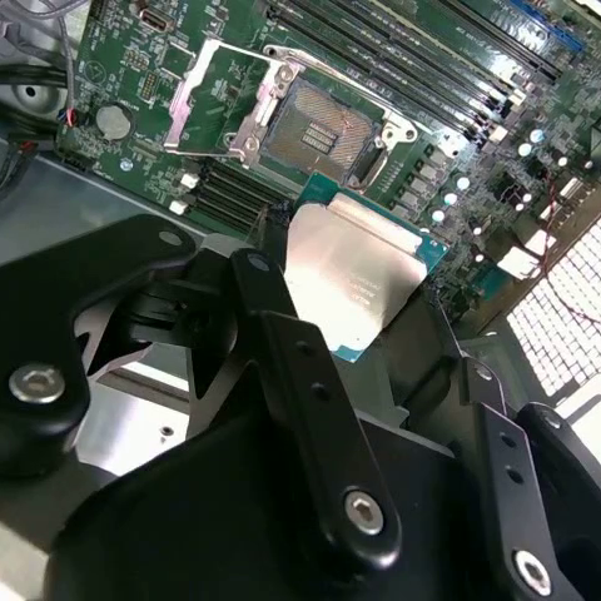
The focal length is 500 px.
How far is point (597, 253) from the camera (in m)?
0.28
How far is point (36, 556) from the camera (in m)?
0.06
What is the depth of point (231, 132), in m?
0.30
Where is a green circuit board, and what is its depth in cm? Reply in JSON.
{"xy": [502, 87], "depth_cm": 28.3}
